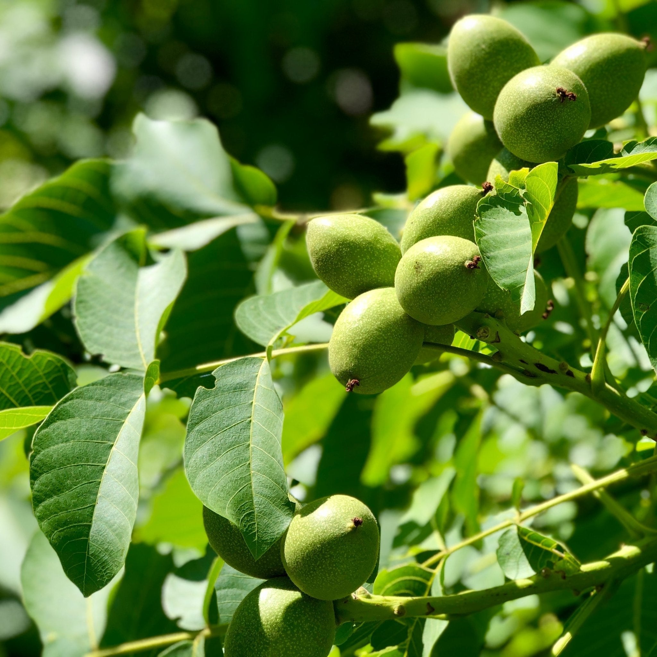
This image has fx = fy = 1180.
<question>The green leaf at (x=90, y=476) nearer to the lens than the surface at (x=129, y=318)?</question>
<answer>yep</answer>
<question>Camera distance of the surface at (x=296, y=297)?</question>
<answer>58.1 centimetres</answer>
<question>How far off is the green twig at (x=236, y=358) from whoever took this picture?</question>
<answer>57.3 centimetres</answer>
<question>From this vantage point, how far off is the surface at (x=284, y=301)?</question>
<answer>57.9 centimetres</answer>
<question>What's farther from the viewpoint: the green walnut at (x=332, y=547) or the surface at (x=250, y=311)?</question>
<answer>the surface at (x=250, y=311)</answer>
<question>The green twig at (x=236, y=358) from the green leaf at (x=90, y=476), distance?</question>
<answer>9.8 centimetres</answer>
